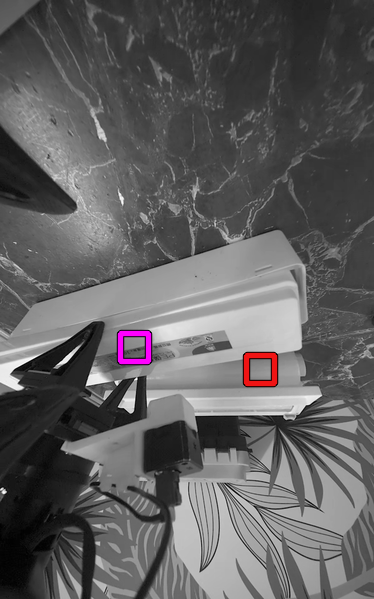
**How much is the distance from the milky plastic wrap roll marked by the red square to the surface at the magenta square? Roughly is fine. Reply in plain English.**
About 23 cm, straight-line.

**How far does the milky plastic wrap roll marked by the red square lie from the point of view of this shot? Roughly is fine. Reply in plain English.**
36 cm or so.

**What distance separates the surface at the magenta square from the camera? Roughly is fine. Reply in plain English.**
22 cm.

